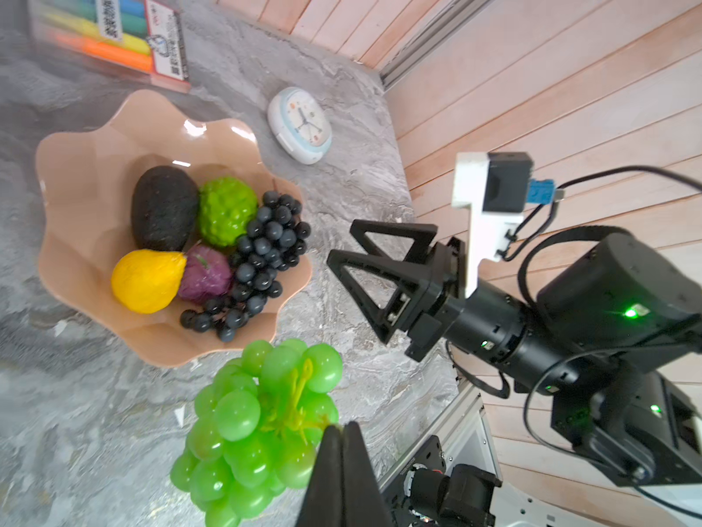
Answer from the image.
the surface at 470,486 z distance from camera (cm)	42
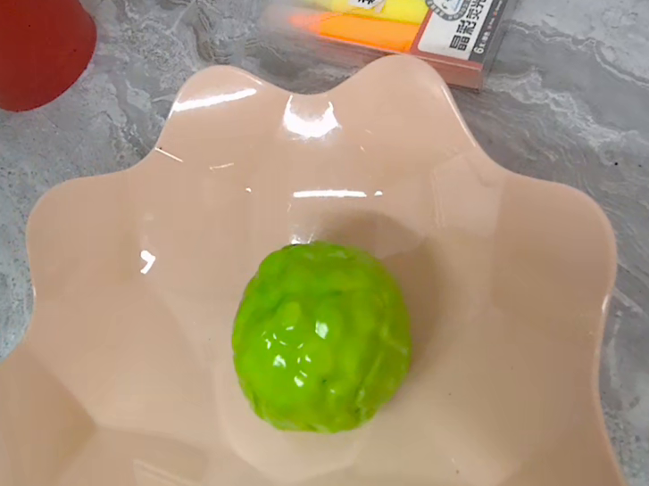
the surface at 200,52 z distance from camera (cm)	38
